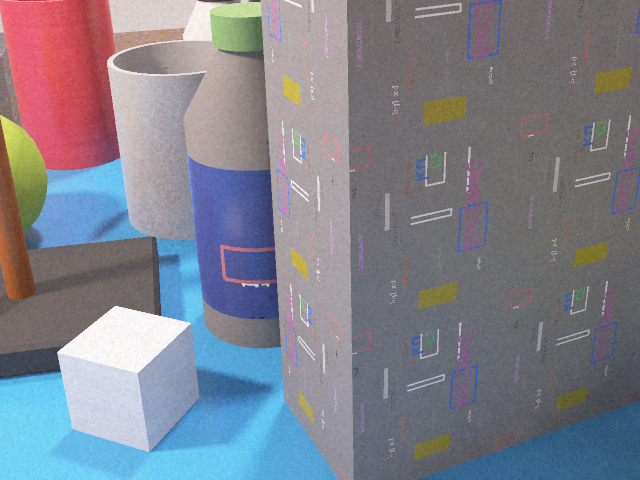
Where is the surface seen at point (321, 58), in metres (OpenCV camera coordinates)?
(0.000, -0.050, 0.233)

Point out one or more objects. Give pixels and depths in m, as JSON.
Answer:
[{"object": "mug", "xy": [63, 78], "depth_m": 0.544}]

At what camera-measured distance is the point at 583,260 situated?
28.5 cm

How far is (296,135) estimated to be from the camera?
0.863 feet

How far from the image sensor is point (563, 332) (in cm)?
29.5

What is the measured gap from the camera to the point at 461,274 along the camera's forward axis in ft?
0.87

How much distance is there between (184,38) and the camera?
556 mm

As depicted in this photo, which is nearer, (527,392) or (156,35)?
(527,392)

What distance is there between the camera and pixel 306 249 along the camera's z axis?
0.906 ft

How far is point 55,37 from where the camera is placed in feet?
1.75

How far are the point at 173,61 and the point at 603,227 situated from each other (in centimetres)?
30.1

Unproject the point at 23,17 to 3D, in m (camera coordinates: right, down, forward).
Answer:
(-0.185, -0.139, 0.528)

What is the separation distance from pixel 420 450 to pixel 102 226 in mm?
269

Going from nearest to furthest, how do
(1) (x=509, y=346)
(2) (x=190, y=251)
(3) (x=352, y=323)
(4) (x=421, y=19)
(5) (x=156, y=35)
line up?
(4) (x=421, y=19) < (3) (x=352, y=323) < (1) (x=509, y=346) < (2) (x=190, y=251) < (5) (x=156, y=35)

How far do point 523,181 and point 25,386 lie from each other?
0.22m

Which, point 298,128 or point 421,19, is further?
point 298,128

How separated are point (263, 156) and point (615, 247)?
0.14m

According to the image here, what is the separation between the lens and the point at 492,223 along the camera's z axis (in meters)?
0.26
